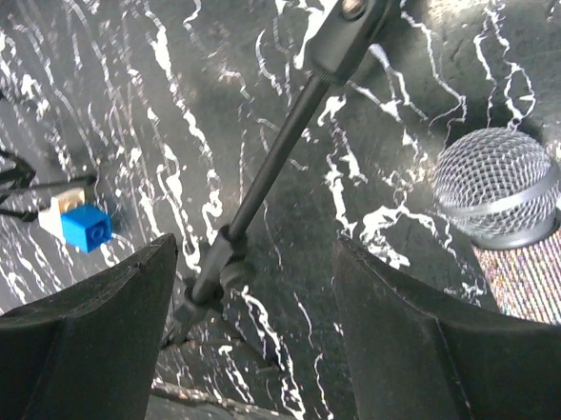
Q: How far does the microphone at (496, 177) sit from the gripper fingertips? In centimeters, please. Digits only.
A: 11
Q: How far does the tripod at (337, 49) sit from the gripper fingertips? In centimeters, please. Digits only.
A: 8
